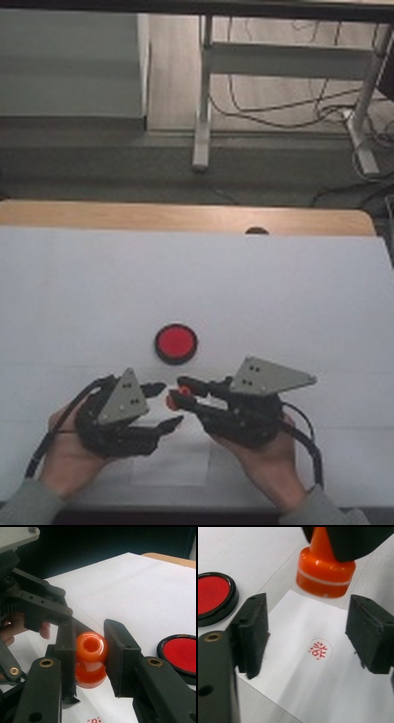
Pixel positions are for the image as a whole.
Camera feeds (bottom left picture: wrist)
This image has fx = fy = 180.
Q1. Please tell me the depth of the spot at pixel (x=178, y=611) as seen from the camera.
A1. 31.2 cm

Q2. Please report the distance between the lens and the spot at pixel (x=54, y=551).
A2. 59.2 cm

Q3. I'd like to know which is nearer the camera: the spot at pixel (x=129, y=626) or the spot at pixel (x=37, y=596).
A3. The spot at pixel (x=37, y=596)

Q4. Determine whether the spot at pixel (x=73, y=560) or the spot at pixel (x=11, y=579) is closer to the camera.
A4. The spot at pixel (x=11, y=579)

